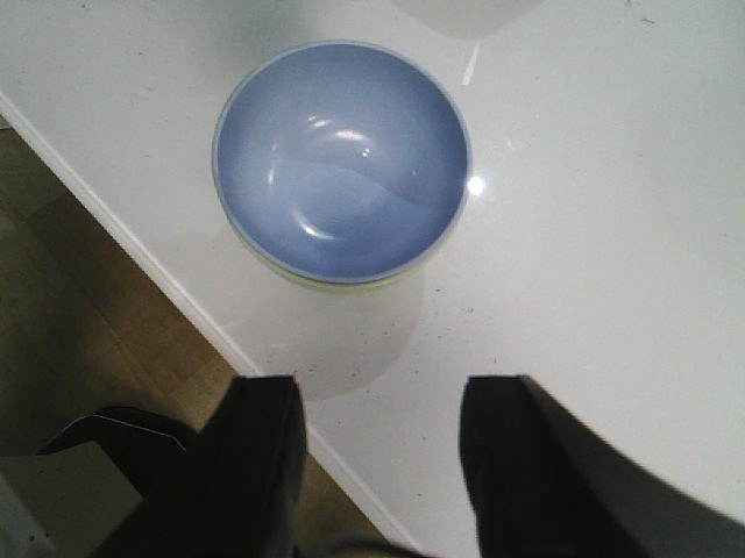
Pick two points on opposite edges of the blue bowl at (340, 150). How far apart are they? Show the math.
Real span ≈ 13.4 cm
Edge pixels: (213, 162), (468, 162)
Span in the image = 468 - 213 = 255 px
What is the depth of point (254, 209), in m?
0.319
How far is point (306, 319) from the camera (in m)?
0.340
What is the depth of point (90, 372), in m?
1.160
